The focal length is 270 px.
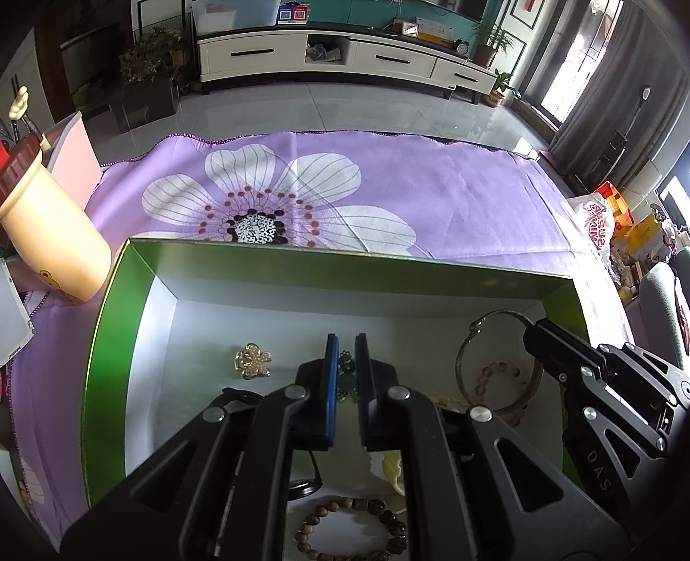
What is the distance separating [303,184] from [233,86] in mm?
1524

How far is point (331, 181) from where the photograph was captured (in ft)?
0.803

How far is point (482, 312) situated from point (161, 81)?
1.559m

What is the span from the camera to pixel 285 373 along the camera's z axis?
5.94 inches

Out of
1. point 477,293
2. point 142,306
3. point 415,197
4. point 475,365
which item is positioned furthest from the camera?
point 415,197

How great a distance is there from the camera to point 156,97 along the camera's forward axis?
0.876m

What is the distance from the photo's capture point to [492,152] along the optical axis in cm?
34.7

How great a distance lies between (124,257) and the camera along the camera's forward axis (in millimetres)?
97

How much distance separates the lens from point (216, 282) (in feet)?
0.451

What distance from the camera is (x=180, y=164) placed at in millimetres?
229

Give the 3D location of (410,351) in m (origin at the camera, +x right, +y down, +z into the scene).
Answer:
(0.044, 0.052, 0.170)

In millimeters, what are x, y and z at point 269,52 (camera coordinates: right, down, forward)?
(-416, -1213, 1033)

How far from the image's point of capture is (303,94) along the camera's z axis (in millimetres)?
1228

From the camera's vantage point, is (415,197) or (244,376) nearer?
(244,376)

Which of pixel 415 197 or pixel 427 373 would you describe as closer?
pixel 427 373

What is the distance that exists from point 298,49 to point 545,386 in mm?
1668

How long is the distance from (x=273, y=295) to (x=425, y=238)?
0.469ft

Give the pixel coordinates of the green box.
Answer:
(104, 345)
